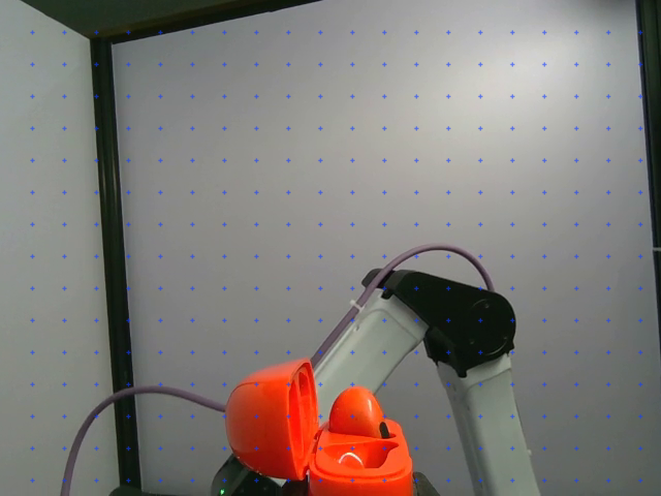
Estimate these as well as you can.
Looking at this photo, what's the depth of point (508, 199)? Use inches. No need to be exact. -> 29 inches
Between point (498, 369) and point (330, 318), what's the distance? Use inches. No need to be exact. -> 18 inches
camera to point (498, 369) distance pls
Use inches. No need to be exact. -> 16 inches
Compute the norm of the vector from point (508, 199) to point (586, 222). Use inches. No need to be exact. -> 5 inches
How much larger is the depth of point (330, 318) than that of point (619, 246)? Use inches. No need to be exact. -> 6 inches
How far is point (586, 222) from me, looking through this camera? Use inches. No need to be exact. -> 28 inches
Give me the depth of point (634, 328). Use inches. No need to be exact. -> 27 inches
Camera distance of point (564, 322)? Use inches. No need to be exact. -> 28 inches
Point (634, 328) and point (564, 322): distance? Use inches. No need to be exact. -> 4 inches
